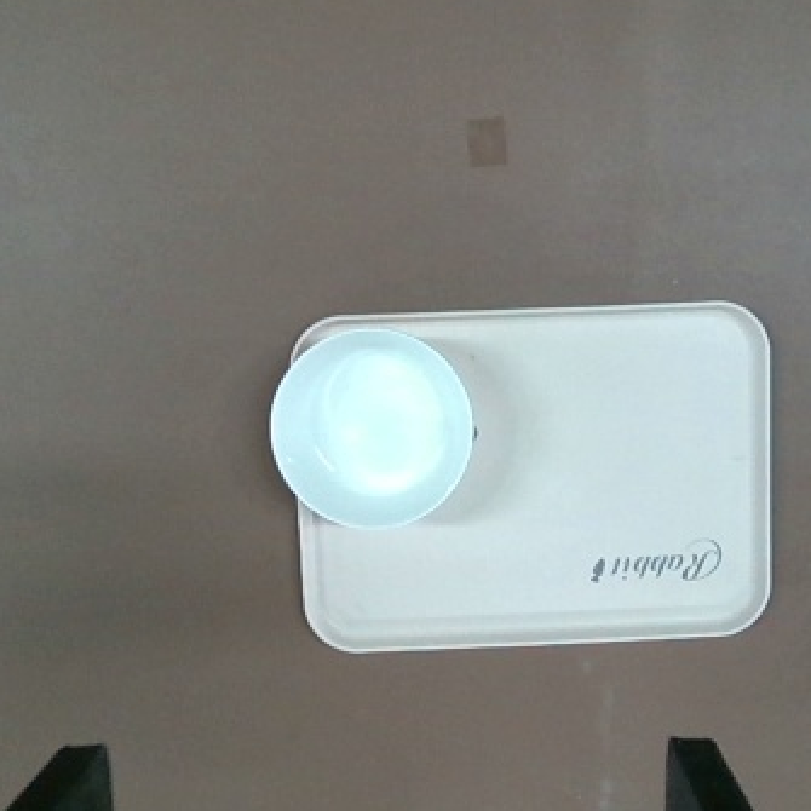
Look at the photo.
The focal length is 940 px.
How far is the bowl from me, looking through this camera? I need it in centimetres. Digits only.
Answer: 58.6
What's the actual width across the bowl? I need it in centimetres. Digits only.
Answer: 12.0
